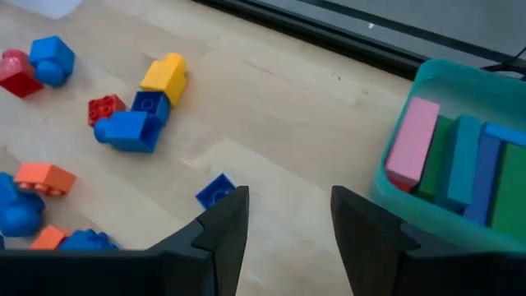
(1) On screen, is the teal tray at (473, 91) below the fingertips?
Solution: No.
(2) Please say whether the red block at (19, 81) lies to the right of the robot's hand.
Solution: no
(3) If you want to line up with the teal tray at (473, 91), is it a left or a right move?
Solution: Easy: right.
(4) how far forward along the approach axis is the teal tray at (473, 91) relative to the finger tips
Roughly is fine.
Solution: 13cm forward.
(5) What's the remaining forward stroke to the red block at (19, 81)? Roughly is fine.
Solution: It's 23cm.
